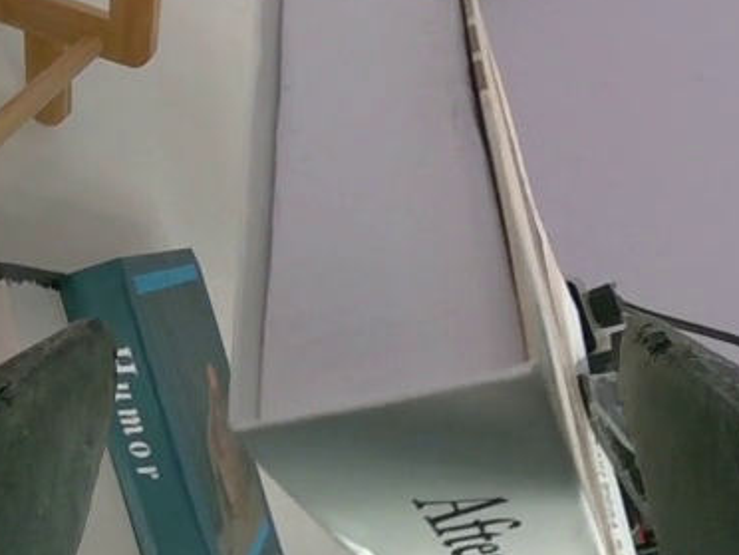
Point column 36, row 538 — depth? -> Depth: 11.4 centimetres.
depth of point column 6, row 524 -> Maybe 10.5 centimetres.
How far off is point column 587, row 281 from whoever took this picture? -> Maybe 92.6 centimetres.
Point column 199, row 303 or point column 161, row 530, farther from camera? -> Point column 199, row 303 is further away.
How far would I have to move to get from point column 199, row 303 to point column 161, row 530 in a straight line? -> Just about 17.8 centimetres.
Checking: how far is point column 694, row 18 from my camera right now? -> Looks like 88.4 centimetres.
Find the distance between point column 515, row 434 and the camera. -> I'd estimate 11.6 centimetres.
